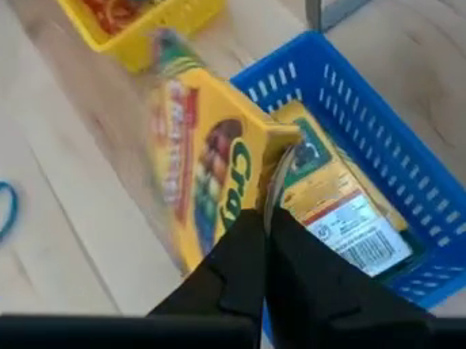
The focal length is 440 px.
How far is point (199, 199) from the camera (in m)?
0.134
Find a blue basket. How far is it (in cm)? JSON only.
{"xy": [305, 73], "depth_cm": 27.2}
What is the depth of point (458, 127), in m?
0.274
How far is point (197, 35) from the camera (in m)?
0.343
